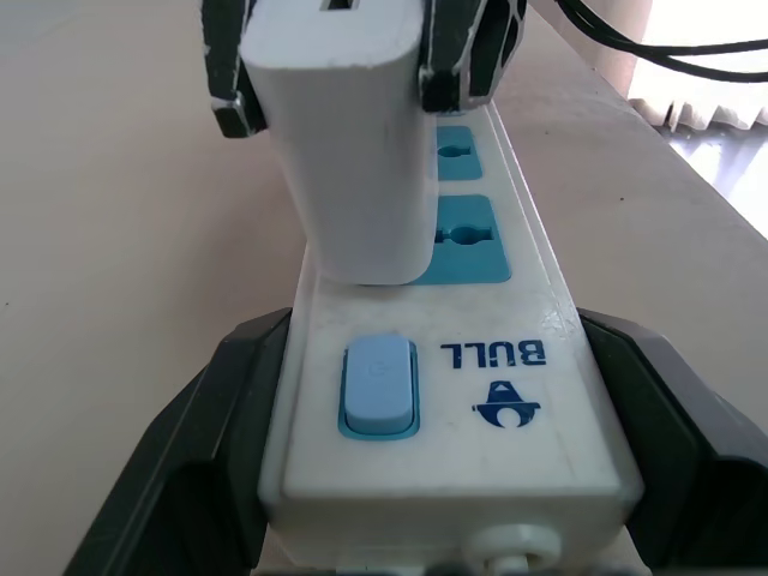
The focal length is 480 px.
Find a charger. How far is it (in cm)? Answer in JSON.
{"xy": [347, 145], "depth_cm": 6.3}
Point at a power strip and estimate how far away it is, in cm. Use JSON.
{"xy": [447, 396], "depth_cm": 7.8}
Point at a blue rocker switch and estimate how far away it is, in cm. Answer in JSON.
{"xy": [378, 384], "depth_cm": 7.7}
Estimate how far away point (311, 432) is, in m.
0.07
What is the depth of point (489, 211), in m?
0.11
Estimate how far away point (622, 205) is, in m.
0.17
